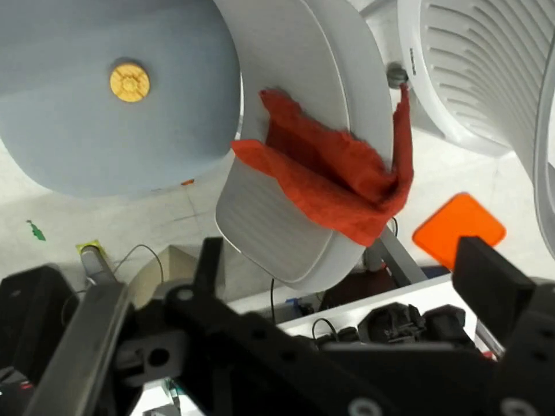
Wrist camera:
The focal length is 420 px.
Of the two, the point at (x=332, y=314) and the red cloth @ (x=342, y=188), which is closest to the camera? Reply in plain English.
Answer:
The red cloth @ (x=342, y=188) is closest.
The grey backrest @ (x=273, y=219) — depth? Reply in plain English.
Answer:
Somewhere near 692 mm.
The red cloth @ (x=342, y=188) is how far from the point at (x=219, y=174)? Reply in plain English.
Answer:
That's roughly 997 mm.
From where this photo was taken, how far away is the point at (x=163, y=160)? Reply in plain English.
Answer:
Somewhere near 918 mm.
The ribbed backrest @ (x=498, y=74) or the point at (x=0, y=337): which one is nearer the camera? Reply in plain English.
Answer:
The nearer one is the ribbed backrest @ (x=498, y=74).
